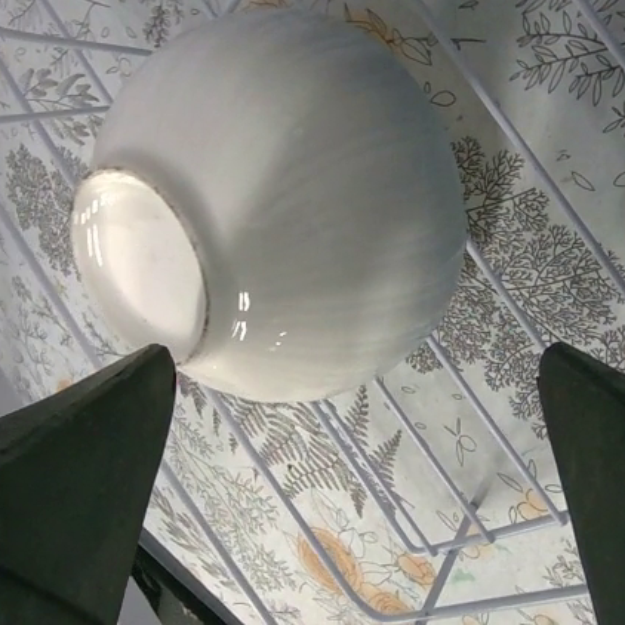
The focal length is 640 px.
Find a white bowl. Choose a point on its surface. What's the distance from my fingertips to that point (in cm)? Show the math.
Where the fingertips would meet: at (356, 355), depth ~ 14.9 cm
White bowl: at (268, 225), depth ~ 14.5 cm
Ahead = object depth - fingertip depth = 14.5 - 14.9 = -0.4 cm
Right of the fingertips ~ -2.0 cm
Down from the fingertips ~ -3.0 cm
Distance = sqrt(ahead**2 + right**2 + down**2) = sqrt((-0.4)**2 + (-2.0)**2 + (-3.0)**2) = 3.6 cm
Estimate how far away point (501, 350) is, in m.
0.22
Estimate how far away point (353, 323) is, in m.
0.16
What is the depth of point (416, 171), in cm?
15.8
